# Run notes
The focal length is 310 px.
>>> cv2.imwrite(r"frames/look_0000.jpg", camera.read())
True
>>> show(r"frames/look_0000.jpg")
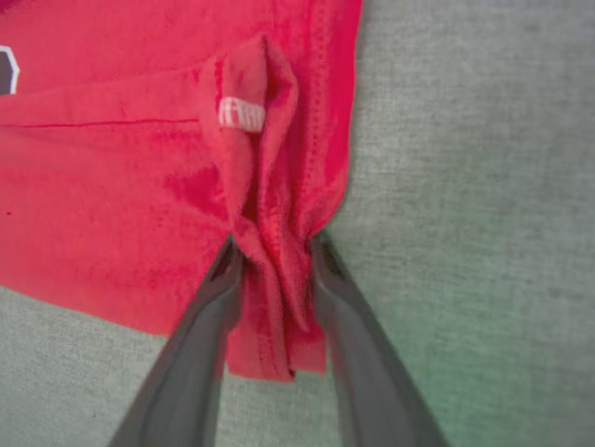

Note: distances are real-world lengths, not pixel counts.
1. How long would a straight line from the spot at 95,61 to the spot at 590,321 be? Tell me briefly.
They're about 17.6 centimetres apart.
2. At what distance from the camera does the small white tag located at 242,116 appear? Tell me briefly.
8.0 centimetres.
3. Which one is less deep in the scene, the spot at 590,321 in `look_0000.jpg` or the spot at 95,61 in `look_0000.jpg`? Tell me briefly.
That would be the spot at 590,321 in `look_0000.jpg`.
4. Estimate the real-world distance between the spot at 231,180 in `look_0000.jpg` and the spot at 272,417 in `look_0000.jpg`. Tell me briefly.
Best guess: 8.3 centimetres.
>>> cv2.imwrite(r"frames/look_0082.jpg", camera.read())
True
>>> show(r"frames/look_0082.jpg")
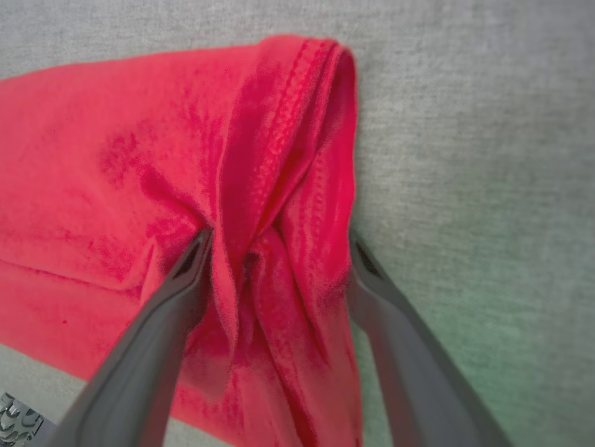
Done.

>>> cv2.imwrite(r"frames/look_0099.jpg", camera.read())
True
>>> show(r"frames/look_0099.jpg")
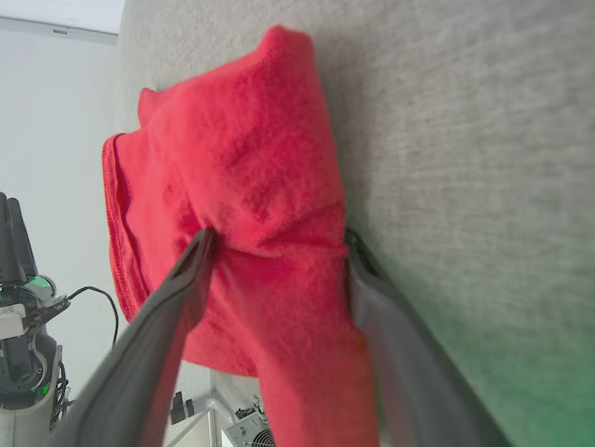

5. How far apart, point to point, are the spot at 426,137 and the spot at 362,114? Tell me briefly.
I get 2.0 centimetres.
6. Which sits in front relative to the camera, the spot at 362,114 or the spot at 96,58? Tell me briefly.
The spot at 362,114, it seems.
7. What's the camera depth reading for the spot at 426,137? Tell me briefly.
Somewhere near 7.1 centimetres.
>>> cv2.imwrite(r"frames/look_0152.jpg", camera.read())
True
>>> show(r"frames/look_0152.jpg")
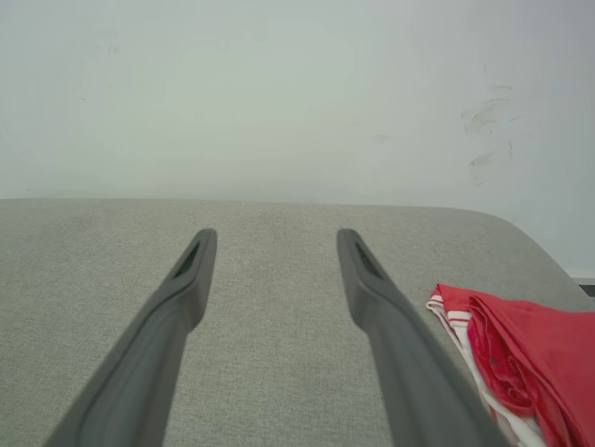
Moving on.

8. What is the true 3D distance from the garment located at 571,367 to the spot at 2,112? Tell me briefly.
About 108.3 centimetres apart.
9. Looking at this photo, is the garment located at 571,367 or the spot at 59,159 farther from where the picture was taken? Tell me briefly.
The spot at 59,159 sits farther back.
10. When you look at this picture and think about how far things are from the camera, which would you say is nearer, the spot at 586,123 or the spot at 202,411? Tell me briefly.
the spot at 202,411
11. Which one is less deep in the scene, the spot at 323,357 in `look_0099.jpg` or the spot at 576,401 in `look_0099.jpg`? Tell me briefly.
The spot at 576,401 in `look_0099.jpg`.
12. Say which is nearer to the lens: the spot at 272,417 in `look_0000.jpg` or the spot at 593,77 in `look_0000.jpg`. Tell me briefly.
The spot at 593,77 in `look_0000.jpg`, I think.
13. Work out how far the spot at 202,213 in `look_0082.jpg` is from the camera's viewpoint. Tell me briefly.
It's about 10.2 centimetres away.
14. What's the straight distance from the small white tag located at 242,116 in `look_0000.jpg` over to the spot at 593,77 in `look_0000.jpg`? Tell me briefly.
Roughly 9.1 centimetres in a straight line.
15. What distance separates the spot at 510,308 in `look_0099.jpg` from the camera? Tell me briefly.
6.6 centimetres.
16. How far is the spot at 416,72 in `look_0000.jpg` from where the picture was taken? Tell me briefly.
The spot at 416,72 in `look_0000.jpg` sits about 8.6 centimetres away.
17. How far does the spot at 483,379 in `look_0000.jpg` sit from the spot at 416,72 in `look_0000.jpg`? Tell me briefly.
Roughly 8.9 centimetres.
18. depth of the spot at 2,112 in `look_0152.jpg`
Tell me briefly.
Approximately 64.8 centimetres.
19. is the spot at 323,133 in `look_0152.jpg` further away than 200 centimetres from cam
No.
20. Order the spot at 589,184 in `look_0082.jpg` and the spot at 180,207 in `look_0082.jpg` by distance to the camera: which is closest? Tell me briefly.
That would be the spot at 589,184 in `look_0082.jpg`.
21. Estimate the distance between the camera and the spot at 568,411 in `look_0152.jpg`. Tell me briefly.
Approximately 20.8 centimetres.
